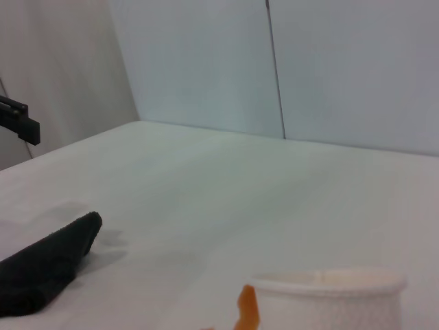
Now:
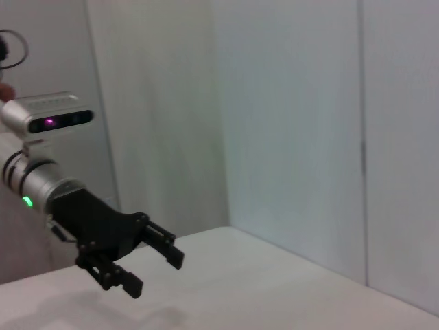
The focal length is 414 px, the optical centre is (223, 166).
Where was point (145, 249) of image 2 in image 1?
[41, 155]
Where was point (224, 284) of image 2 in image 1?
[134, 169]
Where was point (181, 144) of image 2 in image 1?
[73, 49]
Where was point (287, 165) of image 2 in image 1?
[184, 27]
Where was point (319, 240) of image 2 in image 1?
[231, 106]
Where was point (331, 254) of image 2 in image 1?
[245, 117]
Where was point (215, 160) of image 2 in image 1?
[114, 58]
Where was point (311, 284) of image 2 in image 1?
[227, 150]
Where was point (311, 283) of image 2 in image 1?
[228, 149]
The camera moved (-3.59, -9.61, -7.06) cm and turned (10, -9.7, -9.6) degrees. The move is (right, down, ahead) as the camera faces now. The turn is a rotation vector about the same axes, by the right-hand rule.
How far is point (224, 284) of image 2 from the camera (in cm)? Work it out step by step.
Same point in image 1: (134, 169)
Lens distortion: small
With the camera's turn undone = (134, 169) rotated by (-10, 9.7, 9.6) degrees = (199, 232)
Shift in y = 232 - 284 = -52 px
Pixels from centre = 232 - 166 = 66 px
Depth = (focal length * move down - pixels from centre * move ahead) / shift = (414 * (-9.61) - 66 * (-7.06)) / (-52) = (-3978.54 - (-465.96)) / (-52) = -3512.58 / (-52) = 67.5 cm
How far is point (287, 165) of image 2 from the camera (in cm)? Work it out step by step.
Same point in image 1: (184, 27)
Lens distortion: small
With the camera's turn undone = (184, 27) rotated by (-10, 9.7, 9.6) degrees = (271, 105)
Shift in y = 105 - 165 = -60 px
Pixels from centre = 105 - 166 = -61 px
Depth = (focal length * move down - pixels from centre * move ahead) / shift = (414 * (-9.61) - (-61) * (-7.06)) / (-60) = (-3978.54 - 430.66) / (-60) = -4409.2 / (-60) = 73.5 cm
